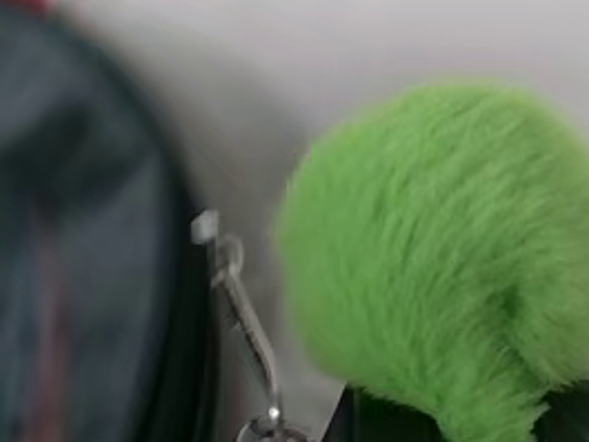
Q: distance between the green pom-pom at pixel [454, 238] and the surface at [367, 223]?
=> I get 0.3 inches.
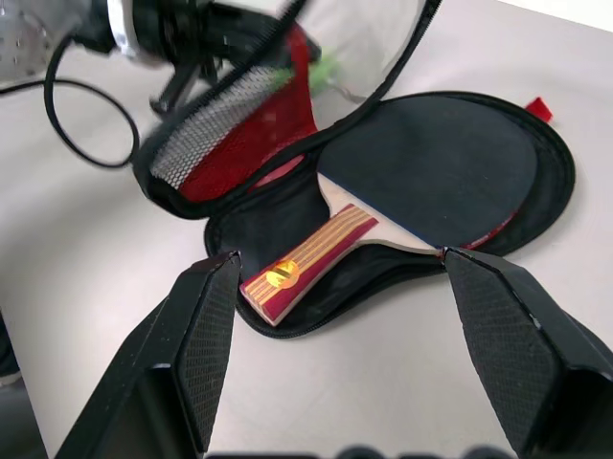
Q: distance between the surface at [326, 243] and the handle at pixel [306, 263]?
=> I get 0.8 inches.
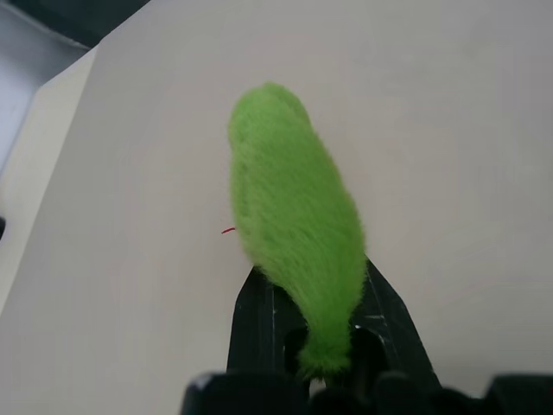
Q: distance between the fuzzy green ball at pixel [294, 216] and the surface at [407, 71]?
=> I get 6.5 inches.
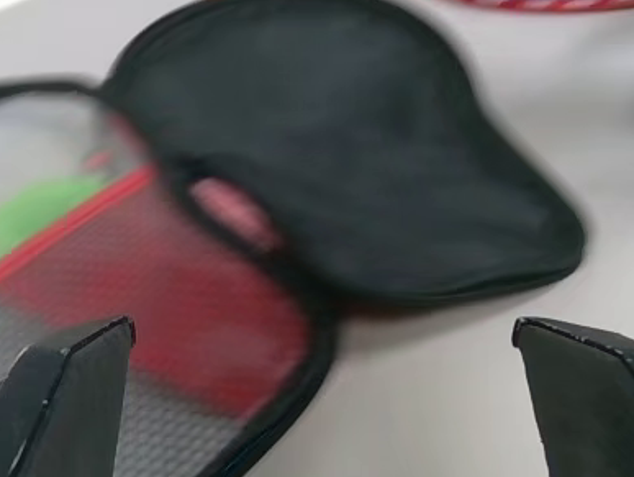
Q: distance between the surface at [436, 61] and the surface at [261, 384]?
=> I get 7.4 inches.
